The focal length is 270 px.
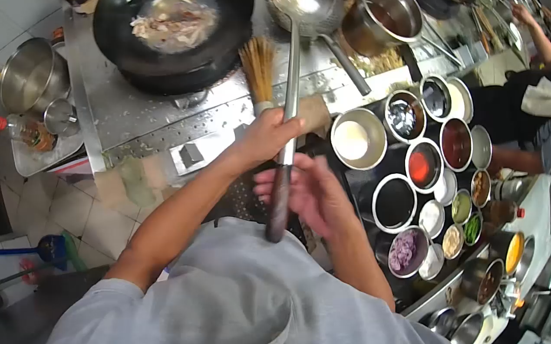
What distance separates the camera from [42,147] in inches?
23.52

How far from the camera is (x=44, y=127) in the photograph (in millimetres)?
587

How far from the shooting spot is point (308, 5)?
0.490 m

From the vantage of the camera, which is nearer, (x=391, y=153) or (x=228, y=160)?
(x=228, y=160)

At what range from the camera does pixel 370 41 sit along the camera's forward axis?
0.744 metres

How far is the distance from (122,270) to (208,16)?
0.674 m

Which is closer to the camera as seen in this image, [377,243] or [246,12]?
[246,12]

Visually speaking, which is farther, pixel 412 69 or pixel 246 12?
pixel 412 69

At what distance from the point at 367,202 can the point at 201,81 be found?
60.5 centimetres

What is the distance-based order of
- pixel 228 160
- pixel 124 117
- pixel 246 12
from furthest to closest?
1. pixel 124 117
2. pixel 246 12
3. pixel 228 160

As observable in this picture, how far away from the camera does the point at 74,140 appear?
0.654 m

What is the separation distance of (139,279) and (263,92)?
22.02 inches

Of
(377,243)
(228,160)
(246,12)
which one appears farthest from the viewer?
(377,243)

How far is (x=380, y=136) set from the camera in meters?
0.752

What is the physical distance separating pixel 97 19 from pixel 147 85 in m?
0.265

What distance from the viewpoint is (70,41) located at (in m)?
0.630

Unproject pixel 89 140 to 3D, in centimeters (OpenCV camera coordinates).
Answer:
(-54.7, -8.5, 64.7)

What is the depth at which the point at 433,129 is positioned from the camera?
724 mm

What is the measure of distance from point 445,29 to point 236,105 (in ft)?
3.226

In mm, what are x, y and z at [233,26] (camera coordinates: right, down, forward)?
(-97, -374, 607)

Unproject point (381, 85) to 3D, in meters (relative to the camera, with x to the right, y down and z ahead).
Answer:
(0.360, -0.274, 0.805)

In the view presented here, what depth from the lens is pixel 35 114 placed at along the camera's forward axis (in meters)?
0.548

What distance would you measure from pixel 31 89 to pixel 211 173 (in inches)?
35.66
